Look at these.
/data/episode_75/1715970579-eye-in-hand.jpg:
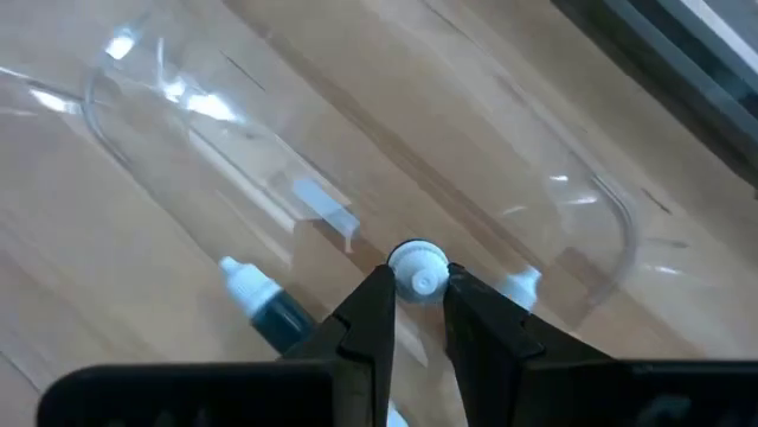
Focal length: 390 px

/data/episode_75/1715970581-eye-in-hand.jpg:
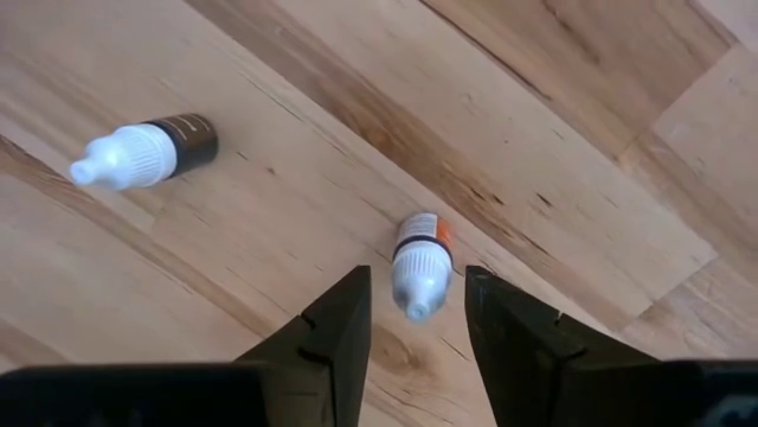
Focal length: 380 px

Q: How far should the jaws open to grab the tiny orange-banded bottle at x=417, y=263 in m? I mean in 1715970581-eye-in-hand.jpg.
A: About 0.018 m, judging by the image.
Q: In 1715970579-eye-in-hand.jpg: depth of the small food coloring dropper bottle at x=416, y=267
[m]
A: I'd estimate 0.099 m.
